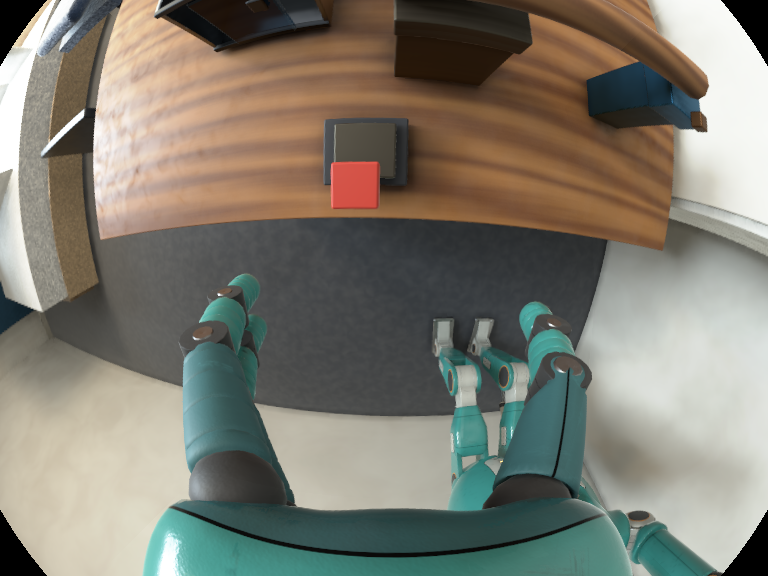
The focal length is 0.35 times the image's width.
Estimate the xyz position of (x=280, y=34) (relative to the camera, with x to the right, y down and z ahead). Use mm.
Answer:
(-119, -292, 192)

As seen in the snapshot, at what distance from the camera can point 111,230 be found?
0.935 ft

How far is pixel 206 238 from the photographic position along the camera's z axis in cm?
109.9

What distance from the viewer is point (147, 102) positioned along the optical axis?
21.2cm

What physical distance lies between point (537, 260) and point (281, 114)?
3.991ft

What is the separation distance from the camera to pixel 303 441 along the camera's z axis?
1.29m

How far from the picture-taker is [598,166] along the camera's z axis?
9.73 inches

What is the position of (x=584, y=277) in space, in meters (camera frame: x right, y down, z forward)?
(1.065, -0.056, 1.142)

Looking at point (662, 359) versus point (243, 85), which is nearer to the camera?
point (243, 85)

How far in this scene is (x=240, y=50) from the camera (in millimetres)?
201

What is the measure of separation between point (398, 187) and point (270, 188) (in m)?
0.15

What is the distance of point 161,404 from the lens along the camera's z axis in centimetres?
130.8

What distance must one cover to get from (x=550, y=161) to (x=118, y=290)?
2300 millimetres

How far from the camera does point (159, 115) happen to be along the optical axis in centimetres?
22.4

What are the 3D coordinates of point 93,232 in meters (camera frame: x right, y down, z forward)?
(-2.074, -0.396, 1.057)

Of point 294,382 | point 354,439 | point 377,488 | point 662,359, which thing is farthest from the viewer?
point 294,382

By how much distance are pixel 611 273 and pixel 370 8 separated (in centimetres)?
149.4

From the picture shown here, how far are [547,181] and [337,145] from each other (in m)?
0.24

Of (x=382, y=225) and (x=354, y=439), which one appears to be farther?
(x=354, y=439)

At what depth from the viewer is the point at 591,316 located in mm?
1197

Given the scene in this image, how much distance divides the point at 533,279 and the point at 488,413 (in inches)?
35.83

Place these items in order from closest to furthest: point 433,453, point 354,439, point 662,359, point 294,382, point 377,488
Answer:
point 662,359 → point 377,488 → point 433,453 → point 354,439 → point 294,382

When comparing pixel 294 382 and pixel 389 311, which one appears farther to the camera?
pixel 294 382
